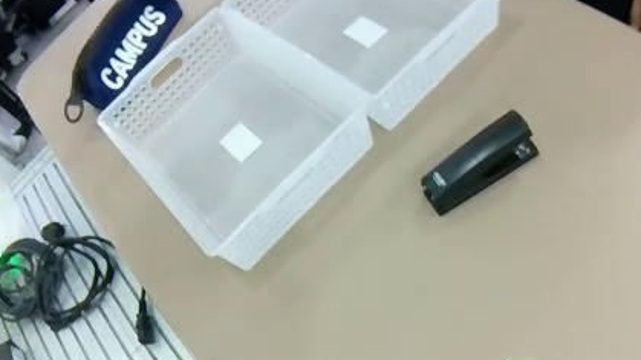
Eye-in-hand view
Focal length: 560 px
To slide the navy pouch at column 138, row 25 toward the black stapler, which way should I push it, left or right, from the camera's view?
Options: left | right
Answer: right
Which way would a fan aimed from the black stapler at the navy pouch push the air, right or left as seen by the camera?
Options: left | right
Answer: left
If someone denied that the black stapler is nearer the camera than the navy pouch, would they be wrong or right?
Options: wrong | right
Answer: wrong
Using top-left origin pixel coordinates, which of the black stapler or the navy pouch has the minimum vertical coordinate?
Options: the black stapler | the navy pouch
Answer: the navy pouch
